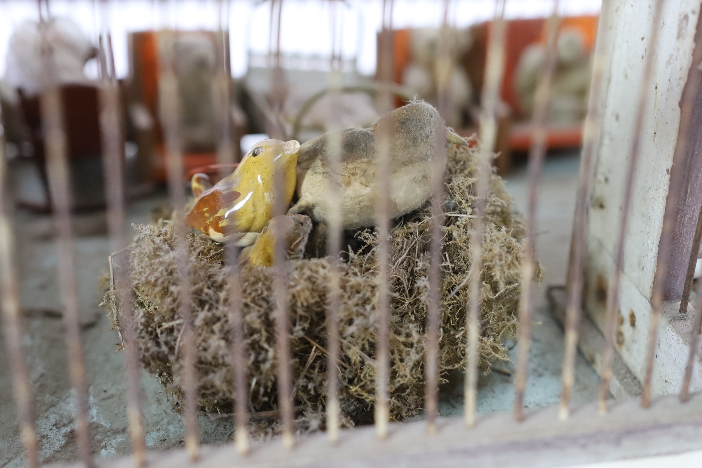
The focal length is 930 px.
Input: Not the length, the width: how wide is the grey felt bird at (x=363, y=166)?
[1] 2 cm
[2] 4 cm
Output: 2
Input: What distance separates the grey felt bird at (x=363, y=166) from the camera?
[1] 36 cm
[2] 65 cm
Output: 1
